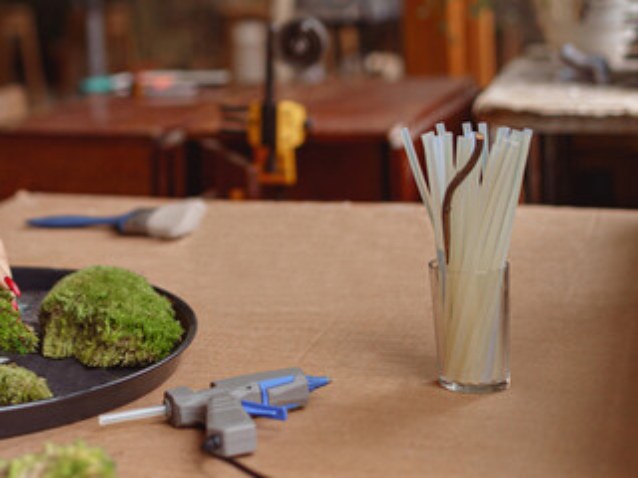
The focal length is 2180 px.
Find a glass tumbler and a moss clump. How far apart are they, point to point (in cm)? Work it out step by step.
Glass tumbler: pixel (471, 327), depth ≈ 193.6 cm
Moss clump: pixel (108, 319), depth ≈ 201.5 cm
Difference across the image ≈ 32.2 cm
Depth difference = 201.5 - 193.6 = 7.9 cm
Straight-line distance = √(difference across the image² + depth difference²) = √(32.2² + 7.9²) = 33.2 cm
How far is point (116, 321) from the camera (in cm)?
201.5
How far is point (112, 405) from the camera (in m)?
1.92
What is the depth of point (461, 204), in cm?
191.2
